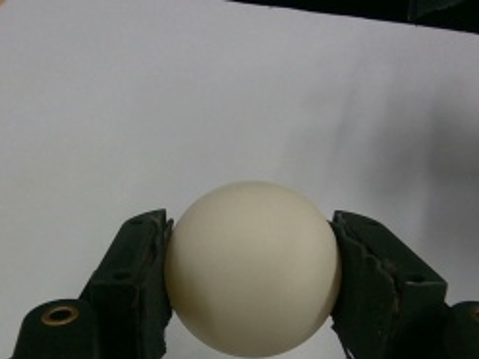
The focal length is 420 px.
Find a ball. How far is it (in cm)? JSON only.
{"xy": [252, 253], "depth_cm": 7.2}
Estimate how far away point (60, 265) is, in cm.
23.8
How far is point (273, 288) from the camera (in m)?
0.07
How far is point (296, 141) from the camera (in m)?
0.28
